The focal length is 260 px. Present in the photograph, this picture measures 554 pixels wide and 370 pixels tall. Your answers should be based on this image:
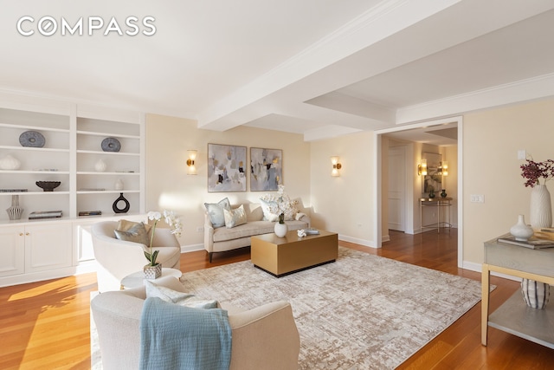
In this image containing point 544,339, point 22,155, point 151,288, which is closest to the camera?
point 151,288

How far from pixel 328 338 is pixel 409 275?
2.03 metres

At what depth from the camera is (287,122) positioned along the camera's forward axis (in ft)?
18.0

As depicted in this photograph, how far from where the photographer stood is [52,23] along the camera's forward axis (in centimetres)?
216

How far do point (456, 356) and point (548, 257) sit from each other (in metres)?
0.97

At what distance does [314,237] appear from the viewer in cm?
398

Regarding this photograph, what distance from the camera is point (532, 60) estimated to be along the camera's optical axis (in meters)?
2.74

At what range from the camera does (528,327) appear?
2033 millimetres

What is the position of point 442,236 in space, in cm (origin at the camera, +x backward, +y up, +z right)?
(-627, -124, 395)

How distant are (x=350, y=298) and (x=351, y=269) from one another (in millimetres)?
1030

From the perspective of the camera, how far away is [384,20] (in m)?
1.94

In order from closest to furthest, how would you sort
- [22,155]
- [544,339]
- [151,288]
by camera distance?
[151,288] < [544,339] < [22,155]

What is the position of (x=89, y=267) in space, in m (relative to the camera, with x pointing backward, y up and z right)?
(-3.88, -1.21, -2.76)

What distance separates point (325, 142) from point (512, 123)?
3.51 metres

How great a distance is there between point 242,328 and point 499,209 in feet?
13.9

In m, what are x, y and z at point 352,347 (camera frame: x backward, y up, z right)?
(-2.09, -1.29, 0.60)

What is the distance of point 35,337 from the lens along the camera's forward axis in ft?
7.44

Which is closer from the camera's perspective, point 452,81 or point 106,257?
point 106,257

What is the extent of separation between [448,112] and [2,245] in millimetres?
6411

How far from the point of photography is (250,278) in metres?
3.58

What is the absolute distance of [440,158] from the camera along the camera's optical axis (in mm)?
7637

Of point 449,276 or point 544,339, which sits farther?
point 449,276
